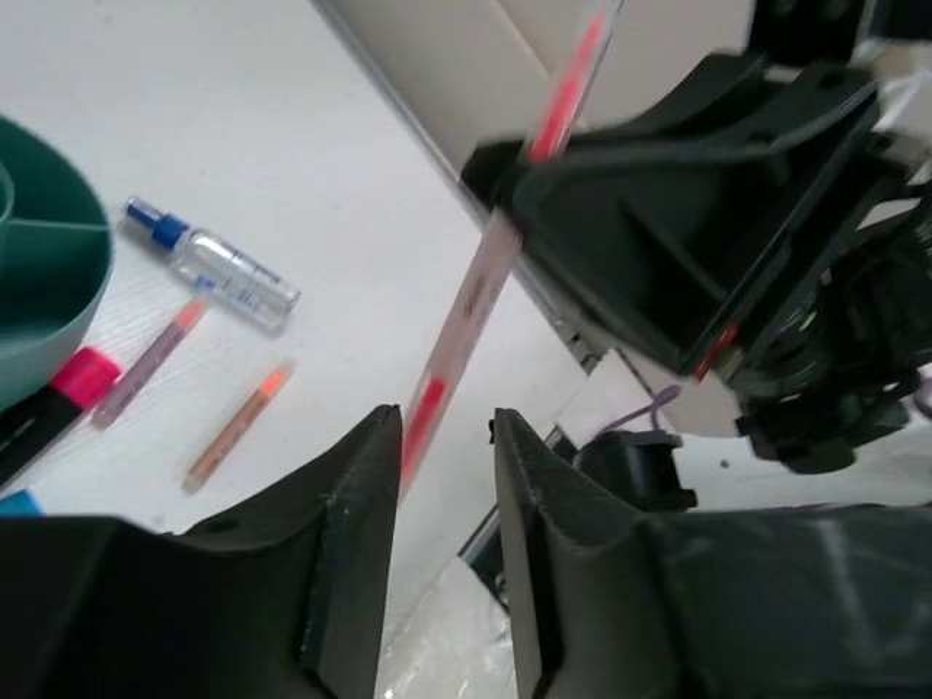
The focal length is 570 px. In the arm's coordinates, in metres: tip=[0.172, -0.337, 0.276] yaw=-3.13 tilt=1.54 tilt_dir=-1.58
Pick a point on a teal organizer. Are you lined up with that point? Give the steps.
Teal organizer: pixel (56, 241)
Going straight down, the gripper lands at: (441, 424)
Offset right in the image ~ -0.120 m
Offset up in the image ~ 0.138 m
Image right, in the arm's axes = (cos(yaw), sin(yaw)) = (cos(-3.13), sin(-3.13)) = (-1.000, -0.012)
Image up, in the arm's axes = (-sin(yaw), cos(yaw)) = (0.012, -1.000)
Move = offset right * image right + offset up * image up = -0.120 * (-1.000, -0.012) + 0.138 * (0.012, -1.000) = (0.122, -0.137) m
Target = tip + move = (0.172, -0.337) + (0.122, -0.137) = (0.294, -0.474) m
Length of the move = sqrt(0.122**2 + (-0.137)**2) = 0.183 m
Lined up (within 0.02 m)? 0.183 >= 0.02, so no
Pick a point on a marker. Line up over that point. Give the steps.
Marker: pixel (201, 469)
Going straight down, the gripper lands at: (441, 424)
Offset right in the image ~ -0.007 m
Offset up in the image ~ 0.079 m (measured in the arm's xy plane; from this camera angle, the point appears below the landing spot)
Image right, in the arm's axes = (cos(yaw), sin(yaw)) = (cos(-3.13), sin(-3.13)) = (-1.000, -0.012)
Image up, in the arm's axes = (-sin(yaw), cos(yaw)) = (0.012, -1.000)
Move = offset right * image right + offset up * image up = -0.007 * (-1.000, -0.012) + 0.079 * (0.012, -1.000) = (0.008, -0.079) m
Target = tip + move = (0.172, -0.337) + (0.008, -0.079) = (0.180, -0.416) m
Length of the move = sqrt(0.008**2 + (-0.079)**2) = 0.079 m
Already lined up (within 0.02 m)? 0.079 >= 0.02, so no
